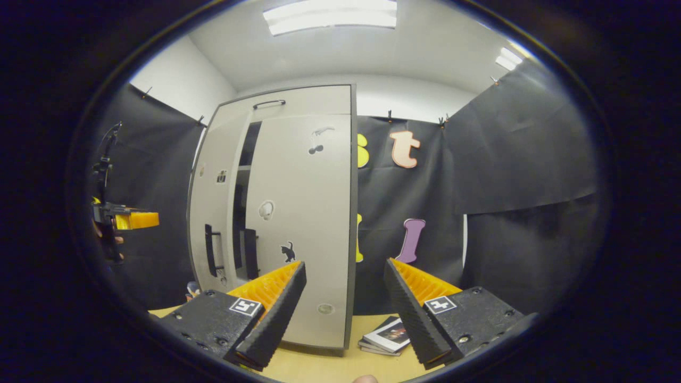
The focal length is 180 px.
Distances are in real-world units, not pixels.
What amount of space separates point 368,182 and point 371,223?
0.253 metres

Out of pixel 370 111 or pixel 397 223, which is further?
pixel 370 111

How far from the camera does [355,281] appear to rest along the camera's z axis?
2.727ft

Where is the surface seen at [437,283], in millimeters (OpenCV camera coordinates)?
(66, 70, 88)

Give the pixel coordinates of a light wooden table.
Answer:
[330, 367]

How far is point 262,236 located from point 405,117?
1194 millimetres

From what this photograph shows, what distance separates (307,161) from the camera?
394 mm

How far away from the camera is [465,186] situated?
2.460 ft

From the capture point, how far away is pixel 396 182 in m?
0.919

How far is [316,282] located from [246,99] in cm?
72.7

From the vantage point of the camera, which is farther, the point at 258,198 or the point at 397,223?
the point at 397,223

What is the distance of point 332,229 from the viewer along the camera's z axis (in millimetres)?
366

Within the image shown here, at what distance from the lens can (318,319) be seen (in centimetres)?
32.7

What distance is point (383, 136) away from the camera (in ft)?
3.285

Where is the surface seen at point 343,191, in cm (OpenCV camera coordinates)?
(0.5, -0.8, 38.0)

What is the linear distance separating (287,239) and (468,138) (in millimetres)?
1012

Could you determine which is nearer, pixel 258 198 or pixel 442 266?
pixel 258 198

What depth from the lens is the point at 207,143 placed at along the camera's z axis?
425 millimetres
